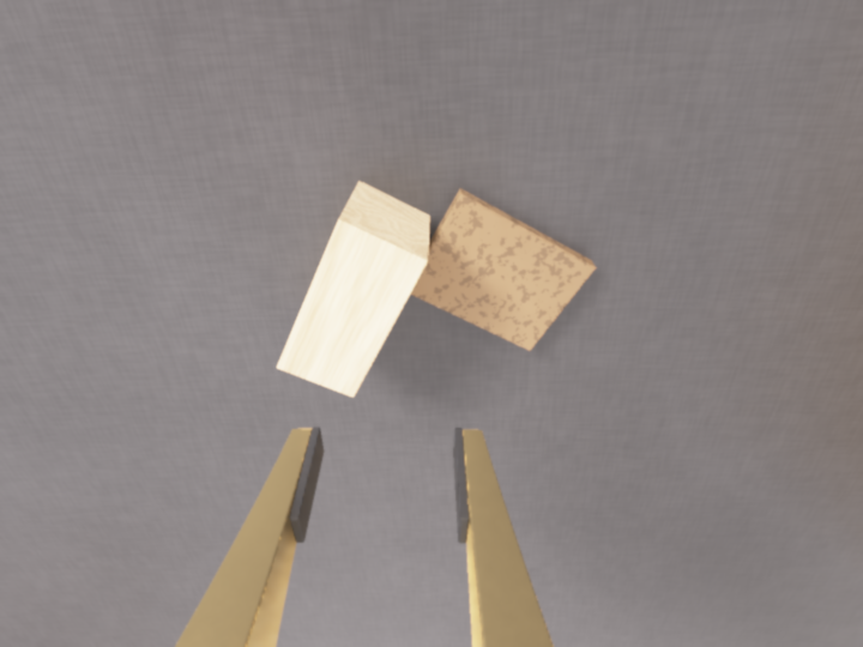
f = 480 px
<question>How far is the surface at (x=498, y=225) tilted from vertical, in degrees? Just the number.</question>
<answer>89</answer>
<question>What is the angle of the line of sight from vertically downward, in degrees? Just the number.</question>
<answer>32</answer>
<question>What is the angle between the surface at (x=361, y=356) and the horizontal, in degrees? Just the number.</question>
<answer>0</answer>
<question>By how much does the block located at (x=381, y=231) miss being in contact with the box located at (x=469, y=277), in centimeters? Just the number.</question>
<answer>0.4</answer>
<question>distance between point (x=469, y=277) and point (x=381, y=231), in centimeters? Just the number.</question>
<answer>5.5</answer>
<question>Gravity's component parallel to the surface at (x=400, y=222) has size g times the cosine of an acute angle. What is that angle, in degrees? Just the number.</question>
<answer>0</answer>
